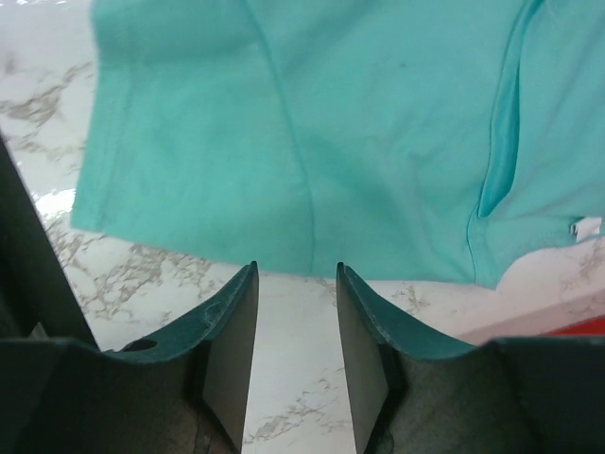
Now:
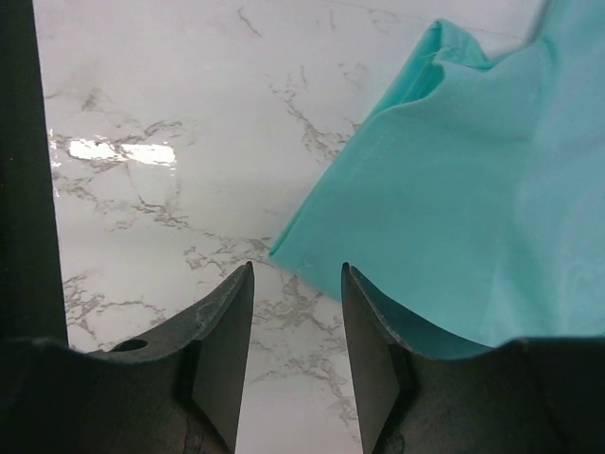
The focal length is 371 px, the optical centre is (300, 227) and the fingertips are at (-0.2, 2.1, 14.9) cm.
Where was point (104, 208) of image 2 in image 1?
[56, 156]
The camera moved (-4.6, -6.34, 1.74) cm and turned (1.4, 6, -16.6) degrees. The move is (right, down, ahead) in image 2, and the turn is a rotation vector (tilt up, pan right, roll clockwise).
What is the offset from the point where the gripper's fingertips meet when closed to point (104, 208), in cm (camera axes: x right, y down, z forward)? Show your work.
Match in image 1: (56, 156)
Lens distortion: small
Corrected for the turn = (56, 156) rotated by (-1.4, -6, 16.6) degrees = (31, 83)
Disparity in y = 83 - 208 = -125 px
Pixels from centre = 83 - 227 = -144 px
Depth = (focal length × move down - pixels from centre × move ahead) / disparity = (371 × (-6.34) - (-144) × 1.74) / (-125) = (-2352.14 - (-250.56)) / (-125) = -2101.58 / (-125) = 16.8 cm
Right of the camera = (x - centre x) × depth / focal length = (104 - 300) × 16.8 / 371 = -8.9 cm
Down from the camera = (y - centre y) × depth / focal length = (208 - 227) × 16.8 / 371 = -0.9 cm
Offset = (right, down, depth) - fingertips = (-8.9, -0.9, 16.8) - (-0.2, 2.1, 14.9) = (-8.7, -3.0, 1.9) cm
Would the fingertips close on that exact spot? no
